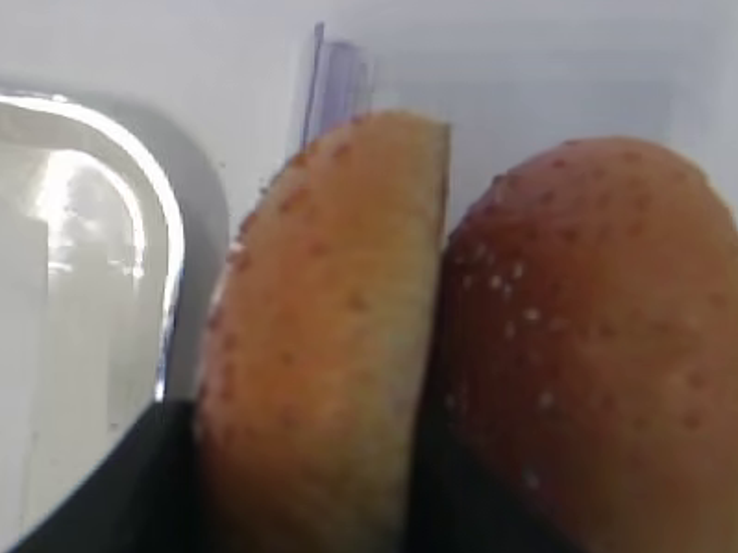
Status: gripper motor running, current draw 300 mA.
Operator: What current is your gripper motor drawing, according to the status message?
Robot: My gripper motor is drawing 300 mA.
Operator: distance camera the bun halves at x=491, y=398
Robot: ~0.130 m
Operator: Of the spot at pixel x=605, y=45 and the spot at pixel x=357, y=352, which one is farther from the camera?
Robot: the spot at pixel x=605, y=45
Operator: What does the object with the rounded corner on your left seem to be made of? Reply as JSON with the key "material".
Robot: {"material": "shiny metal"}
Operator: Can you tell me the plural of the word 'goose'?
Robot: The plural of 'goose' is 'geese'.
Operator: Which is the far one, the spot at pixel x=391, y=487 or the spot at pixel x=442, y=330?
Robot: the spot at pixel x=442, y=330
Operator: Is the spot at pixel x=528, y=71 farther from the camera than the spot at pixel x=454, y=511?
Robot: yep
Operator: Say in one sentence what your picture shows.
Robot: It shows a close-up of two brown bun-like pieces beside a shiny tray on a white surface.
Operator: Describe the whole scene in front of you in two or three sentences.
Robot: Two rounded, golden-brown pieces that look like bread buns are close to me, and the one on the right has pale specks on it. To the left is a shiny tray with a rounded corner, resting on a white surface. Dark shapes, probably my gripper, are at the bottom, and a purplish, see-through item is partly hidden behind the buns.
